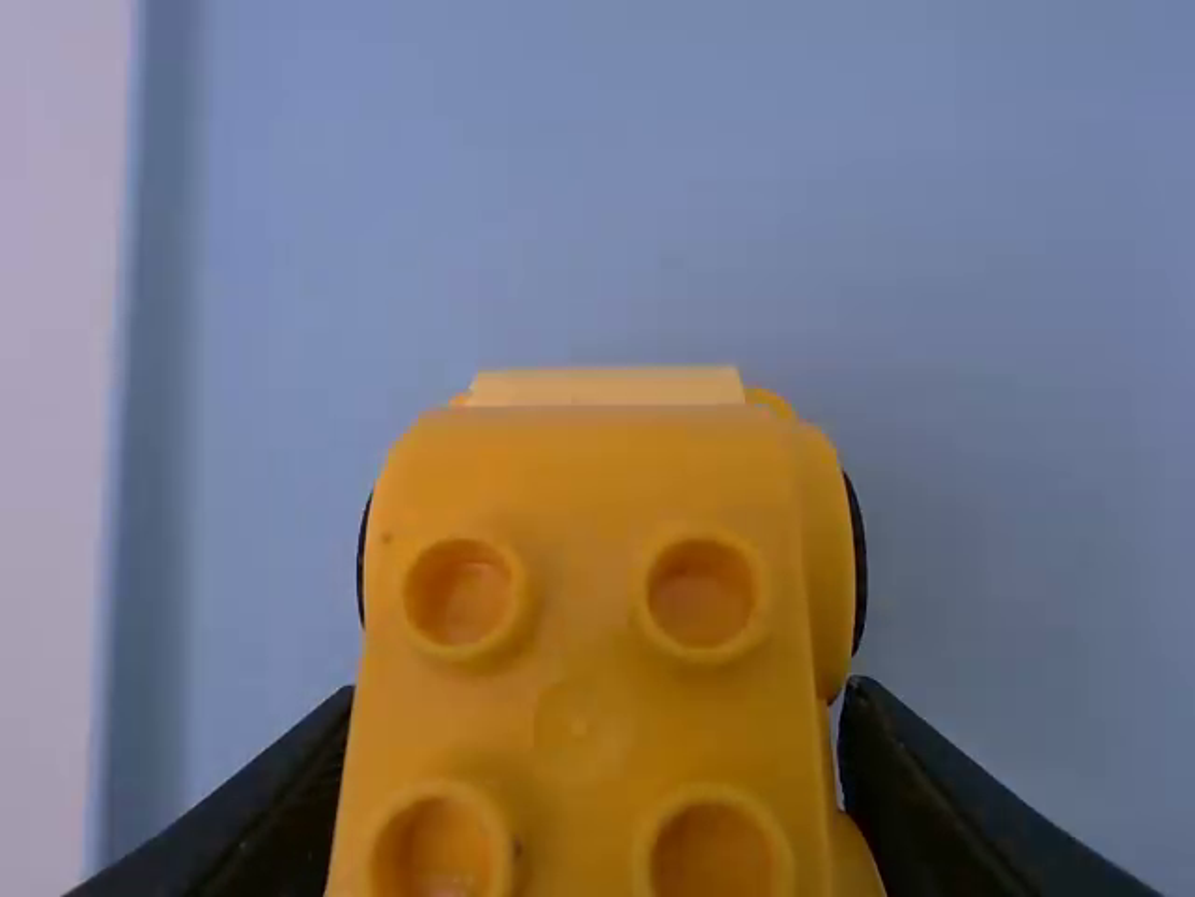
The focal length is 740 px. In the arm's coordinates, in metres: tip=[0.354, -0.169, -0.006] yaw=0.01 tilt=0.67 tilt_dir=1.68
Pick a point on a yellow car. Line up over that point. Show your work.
Yellow car: pixel (598, 561)
Spot straight below the gripper: (605, 725)
Offset right in the picture ≈ 0.002 m
Offset up in the picture ≈ 0.018 m
Picture right, in the arm's axes = (cos(yaw), sin(yaw)) = (cos(0.01), sin(0.01)) = (1.000, 0.010)
Picture up, in the arm's axes = (-sin(yaw), cos(yaw)) = (-0.010, 1.000)
Move = offset right × picture right + offset up × picture up = 0.002 × (1.000, 0.010) + 0.018 × (-0.010, 1.000) = (0.002, 0.018) m
New position = tip + move = (0.354, -0.169) + (0.002, 0.018) = (0.356, -0.151) m
Length of the move = √(0.002² + 0.018²) = 0.018 m
Lined up before moving (within 0.02 m)? 0.018 < 0.02, so yes
